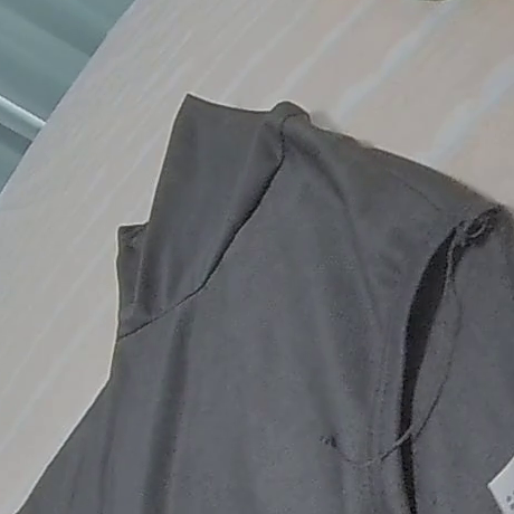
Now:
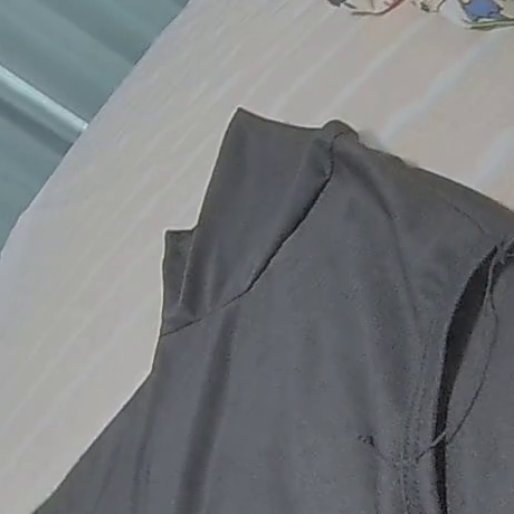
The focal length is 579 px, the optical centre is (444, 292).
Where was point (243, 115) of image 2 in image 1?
[191, 101]
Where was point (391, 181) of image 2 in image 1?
[343, 163]
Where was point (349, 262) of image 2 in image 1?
[304, 251]
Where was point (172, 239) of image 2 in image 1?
[125, 236]
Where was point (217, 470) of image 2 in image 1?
[180, 477]
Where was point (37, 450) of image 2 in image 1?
[6, 462]
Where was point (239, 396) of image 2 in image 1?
[199, 397]
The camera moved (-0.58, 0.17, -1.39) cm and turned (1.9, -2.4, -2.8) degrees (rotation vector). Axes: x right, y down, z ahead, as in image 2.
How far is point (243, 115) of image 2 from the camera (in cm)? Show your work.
Same point in image 1: (191, 101)
Lens distortion: too large to triangulate
Depth ≈ 37.3 cm
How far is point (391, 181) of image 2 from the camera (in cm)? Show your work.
Same point in image 1: (343, 163)
Lens distortion: small
Without the rotation = (343, 163) rotated by (-1.9, 2.4, 2.8) degrees = (374, 180)
Parallax in x = 374 − 391 = -17 px
Pixels from centre = 374 − 444 = -70 px
Depth = (focal length × move right − pixels from centre × move ahead) / parallax = (579 × (-0.58) − (-70) × (-1.39)) / (-17) = (-335.82 − 97.3) / (-17) = -433.12 / (-17) = 25.5 cm
